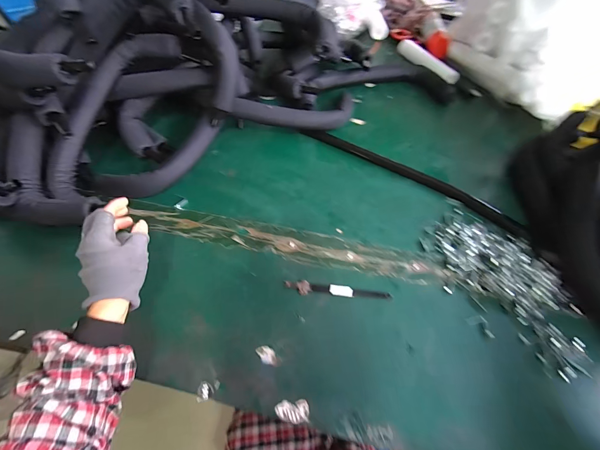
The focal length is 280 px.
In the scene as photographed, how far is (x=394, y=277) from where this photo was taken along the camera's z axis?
48.7 cm

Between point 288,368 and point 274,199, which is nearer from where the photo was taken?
point 288,368

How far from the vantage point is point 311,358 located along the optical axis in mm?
416

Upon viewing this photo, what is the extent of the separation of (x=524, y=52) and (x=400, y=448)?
851 millimetres

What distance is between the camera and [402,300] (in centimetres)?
46.4

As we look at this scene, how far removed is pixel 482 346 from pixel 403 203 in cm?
27.8

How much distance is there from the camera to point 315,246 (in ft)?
1.706

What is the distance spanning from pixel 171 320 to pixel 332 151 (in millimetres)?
492

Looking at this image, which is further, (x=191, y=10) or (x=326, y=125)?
(x=326, y=125)

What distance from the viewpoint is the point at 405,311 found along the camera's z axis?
1.492 ft

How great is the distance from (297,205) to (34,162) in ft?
1.651

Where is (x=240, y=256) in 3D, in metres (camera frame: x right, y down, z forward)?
(-0.108, 0.056, 0.508)

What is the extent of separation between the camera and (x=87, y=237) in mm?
345

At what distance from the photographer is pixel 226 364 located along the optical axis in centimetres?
41.1

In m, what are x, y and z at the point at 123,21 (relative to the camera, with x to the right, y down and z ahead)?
(-0.342, -0.395, 0.544)

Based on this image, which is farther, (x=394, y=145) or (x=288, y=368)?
(x=394, y=145)

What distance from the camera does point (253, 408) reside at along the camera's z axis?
1.249 ft

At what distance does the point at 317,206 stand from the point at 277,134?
0.829ft

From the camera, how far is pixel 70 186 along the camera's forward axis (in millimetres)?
527

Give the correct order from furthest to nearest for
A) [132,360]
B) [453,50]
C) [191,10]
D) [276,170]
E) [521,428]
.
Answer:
[453,50], [276,170], [191,10], [521,428], [132,360]

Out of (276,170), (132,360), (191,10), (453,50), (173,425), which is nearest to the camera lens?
(132,360)

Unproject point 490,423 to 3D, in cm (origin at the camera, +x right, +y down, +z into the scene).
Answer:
(25.7, 26.9, 38.0)

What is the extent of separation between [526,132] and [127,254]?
0.879 meters
